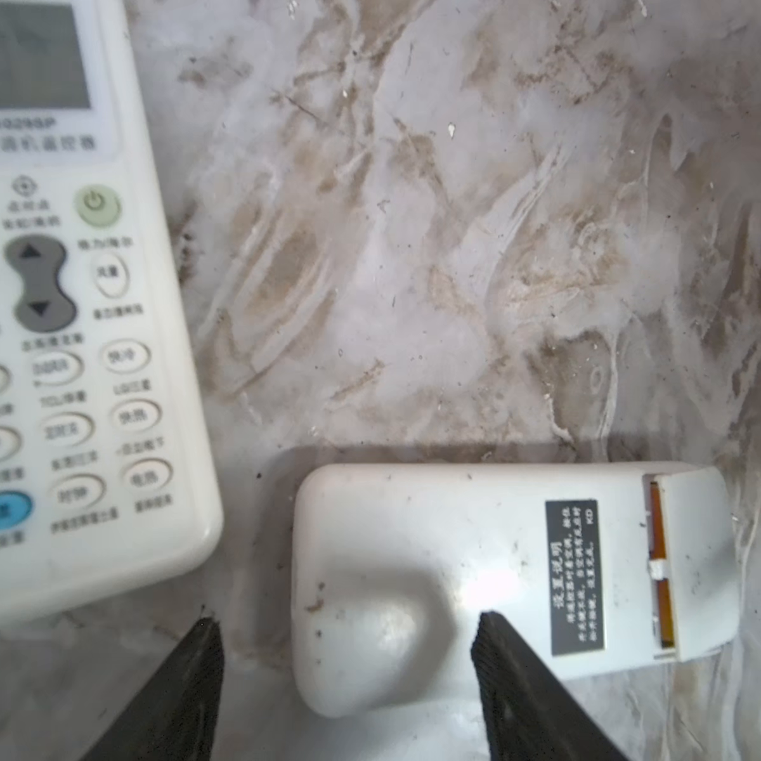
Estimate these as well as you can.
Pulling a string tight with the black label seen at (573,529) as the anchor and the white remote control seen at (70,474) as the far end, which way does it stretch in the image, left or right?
left
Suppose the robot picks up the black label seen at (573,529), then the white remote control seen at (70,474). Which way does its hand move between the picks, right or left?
left
